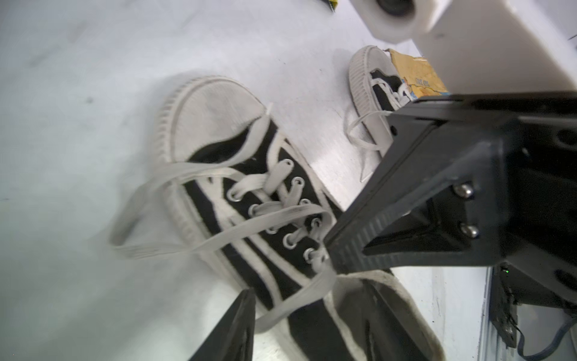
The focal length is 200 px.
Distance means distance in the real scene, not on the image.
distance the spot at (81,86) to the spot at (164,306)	0.134 meters
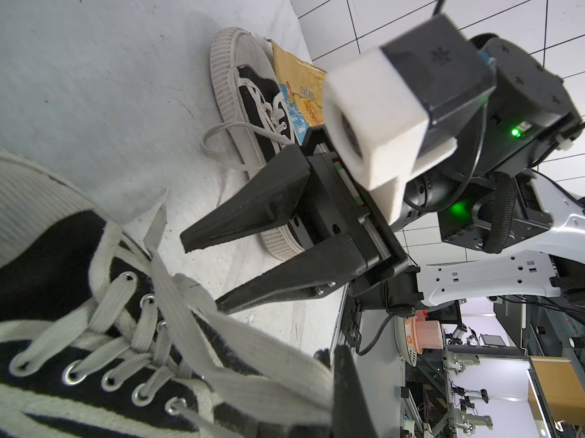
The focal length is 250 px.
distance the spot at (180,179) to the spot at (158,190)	0.021 meters
